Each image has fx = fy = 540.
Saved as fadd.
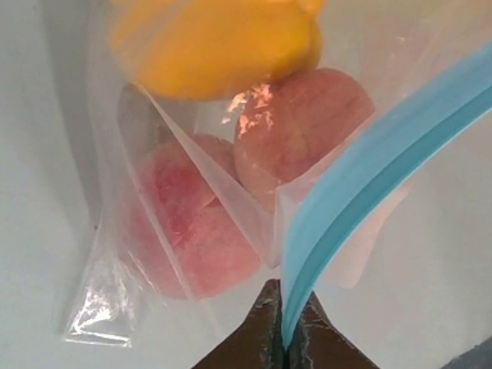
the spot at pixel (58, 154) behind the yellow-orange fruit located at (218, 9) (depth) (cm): 5
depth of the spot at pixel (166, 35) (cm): 21
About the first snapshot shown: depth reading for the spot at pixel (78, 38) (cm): 26
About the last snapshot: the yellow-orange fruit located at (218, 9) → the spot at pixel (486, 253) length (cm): 32
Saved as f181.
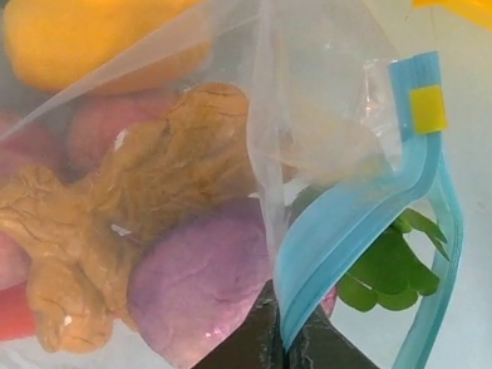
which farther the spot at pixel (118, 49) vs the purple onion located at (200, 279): spot at pixel (118, 49)
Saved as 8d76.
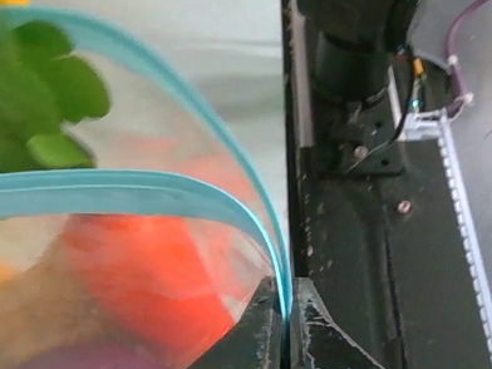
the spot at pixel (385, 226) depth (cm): 40
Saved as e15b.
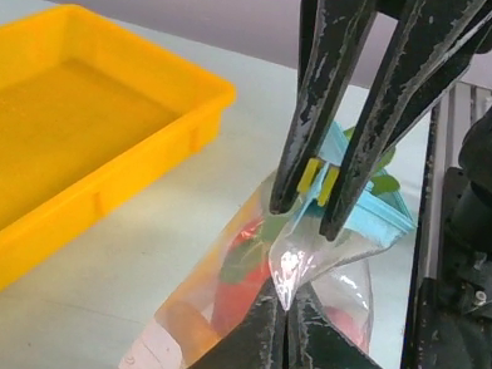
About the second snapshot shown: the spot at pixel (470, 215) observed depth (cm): 39
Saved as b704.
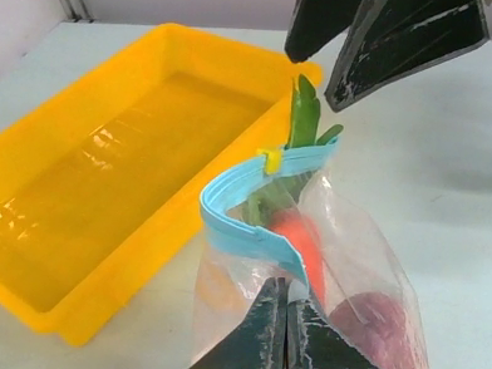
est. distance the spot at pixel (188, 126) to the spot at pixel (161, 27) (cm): 14
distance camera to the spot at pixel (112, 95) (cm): 67
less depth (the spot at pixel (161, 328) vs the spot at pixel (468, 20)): spot at pixel (468, 20)
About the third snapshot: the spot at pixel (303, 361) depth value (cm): 9
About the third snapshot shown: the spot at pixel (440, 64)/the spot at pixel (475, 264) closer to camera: spot at pixel (475, 264)
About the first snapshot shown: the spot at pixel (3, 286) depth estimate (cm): 25
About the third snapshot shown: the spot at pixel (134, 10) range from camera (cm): 56
